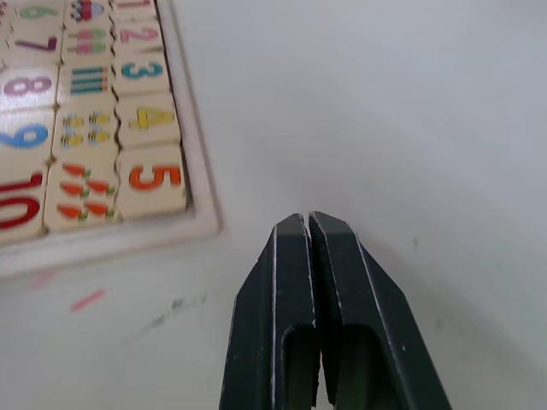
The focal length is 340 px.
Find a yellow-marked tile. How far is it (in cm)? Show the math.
Location: (141, 74)
Endpoints: (115, 76), (167, 71)
Apparent size = √((167 − 115)² + (76 − 71)²) = 52 px
Actual size ≈ 2.7 cm
Distance from the camera = focal length × actual size / apparent size = 340 × 2.7 / 52 = 17.7 cm
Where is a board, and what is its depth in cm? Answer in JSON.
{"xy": [105, 171], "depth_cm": 14.2}
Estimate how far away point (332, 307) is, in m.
0.064
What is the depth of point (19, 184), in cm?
13.4
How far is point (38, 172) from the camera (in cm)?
13.8
